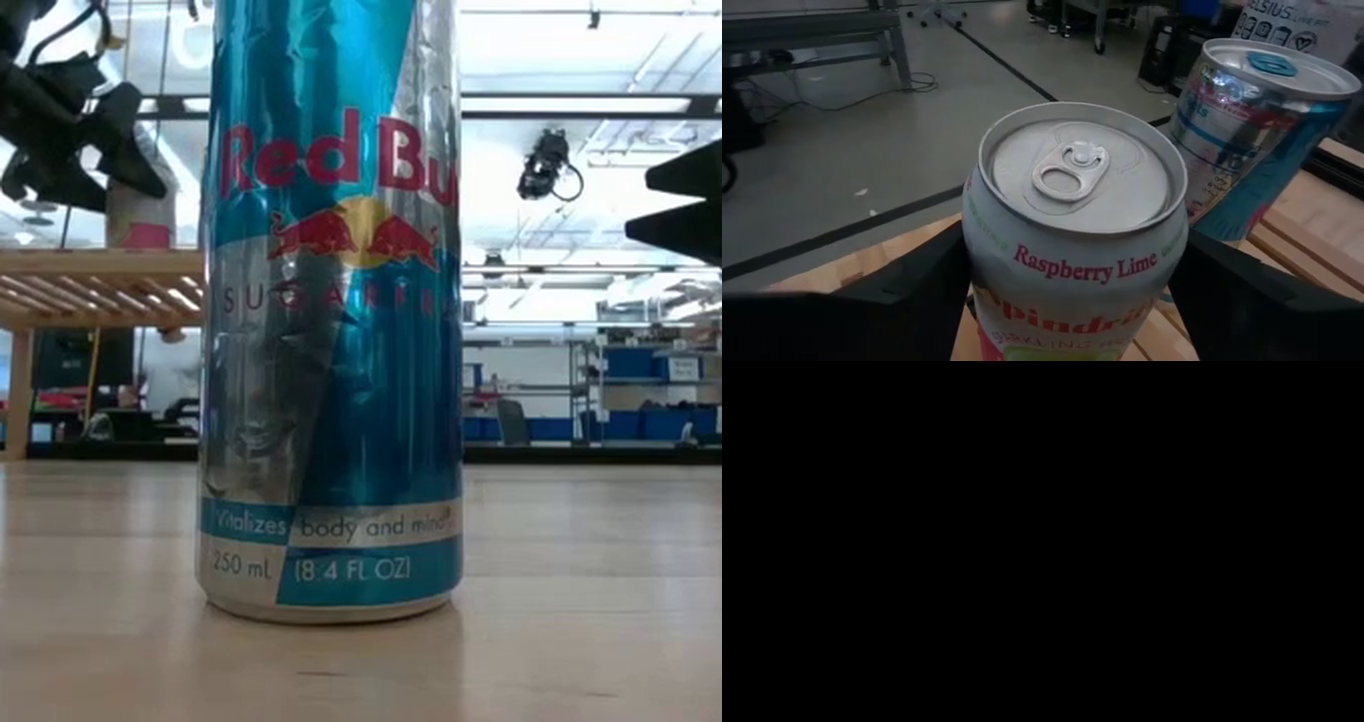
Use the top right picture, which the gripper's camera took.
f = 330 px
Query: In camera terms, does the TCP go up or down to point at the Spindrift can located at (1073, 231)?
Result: Up
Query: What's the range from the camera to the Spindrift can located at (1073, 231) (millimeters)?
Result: 70 millimeters
